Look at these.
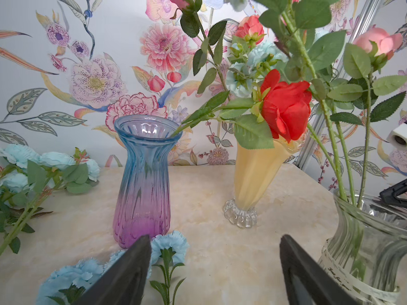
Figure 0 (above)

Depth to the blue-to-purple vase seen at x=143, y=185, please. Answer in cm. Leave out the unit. 28.0
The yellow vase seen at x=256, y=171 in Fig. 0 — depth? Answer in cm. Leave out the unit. 34.7
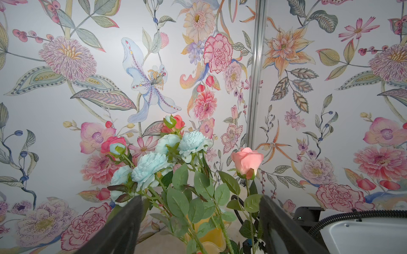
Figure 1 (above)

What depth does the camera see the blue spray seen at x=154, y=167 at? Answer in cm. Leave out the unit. 25.6
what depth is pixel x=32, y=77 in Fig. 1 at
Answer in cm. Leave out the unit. 32.2
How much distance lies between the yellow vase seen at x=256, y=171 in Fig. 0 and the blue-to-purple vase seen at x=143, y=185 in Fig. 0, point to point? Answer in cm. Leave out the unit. 21.6
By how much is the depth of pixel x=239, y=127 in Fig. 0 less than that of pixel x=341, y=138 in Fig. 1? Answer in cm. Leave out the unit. 33.7
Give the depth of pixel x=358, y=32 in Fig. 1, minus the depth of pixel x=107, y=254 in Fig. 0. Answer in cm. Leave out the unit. 14.5
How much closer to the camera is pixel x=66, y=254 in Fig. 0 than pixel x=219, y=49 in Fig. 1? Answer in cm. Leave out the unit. 30.1
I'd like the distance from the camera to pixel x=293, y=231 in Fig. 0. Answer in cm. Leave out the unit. 43.6
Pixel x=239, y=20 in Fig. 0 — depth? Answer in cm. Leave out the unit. 47.4
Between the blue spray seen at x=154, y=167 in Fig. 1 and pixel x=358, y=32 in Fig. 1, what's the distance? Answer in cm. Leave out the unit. 72.2
